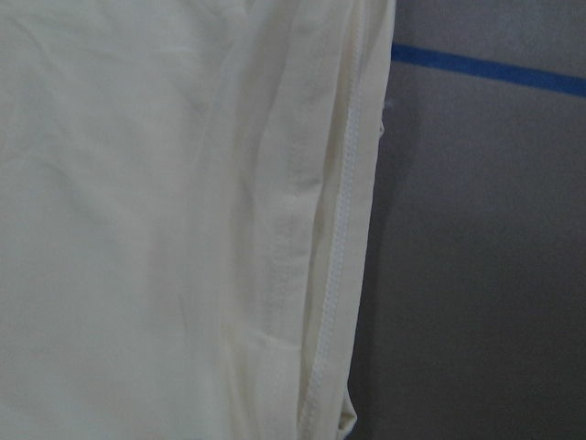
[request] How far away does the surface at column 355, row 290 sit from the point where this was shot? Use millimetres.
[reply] 223 millimetres
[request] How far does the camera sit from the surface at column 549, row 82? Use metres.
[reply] 0.228 metres
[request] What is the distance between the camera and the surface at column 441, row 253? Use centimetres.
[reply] 22.4 centimetres
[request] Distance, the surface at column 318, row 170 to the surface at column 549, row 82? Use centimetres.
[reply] 13.4 centimetres
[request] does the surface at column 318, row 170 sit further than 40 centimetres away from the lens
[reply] nope
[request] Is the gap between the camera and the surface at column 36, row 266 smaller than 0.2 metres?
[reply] nope
